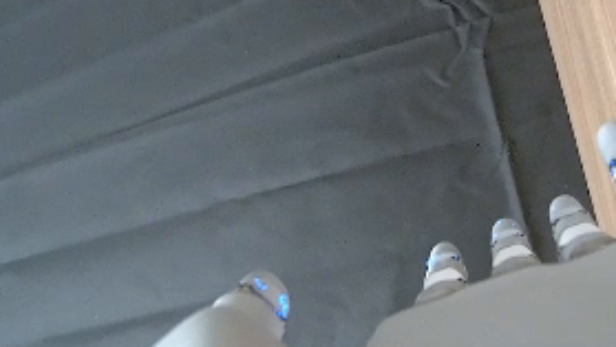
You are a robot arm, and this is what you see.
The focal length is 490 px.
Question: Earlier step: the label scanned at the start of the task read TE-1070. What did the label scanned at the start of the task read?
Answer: TE-1070

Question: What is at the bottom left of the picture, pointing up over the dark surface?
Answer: It is a light grey robot thumb or finger with blue marks near its tip.

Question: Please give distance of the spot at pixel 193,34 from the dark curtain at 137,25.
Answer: 6.6 cm

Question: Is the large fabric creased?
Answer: Yes, the fabric has several creases running across it.

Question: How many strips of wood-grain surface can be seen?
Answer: One

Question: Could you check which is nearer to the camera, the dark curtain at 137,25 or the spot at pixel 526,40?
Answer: the spot at pixel 526,40

